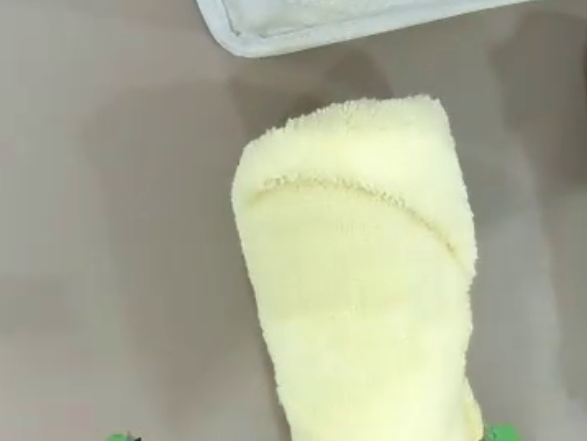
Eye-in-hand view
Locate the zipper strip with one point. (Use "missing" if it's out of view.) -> missing
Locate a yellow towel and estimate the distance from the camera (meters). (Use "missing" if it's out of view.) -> (369, 371), 0.186 m
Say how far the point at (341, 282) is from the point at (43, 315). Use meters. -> Approximately 0.125 m.
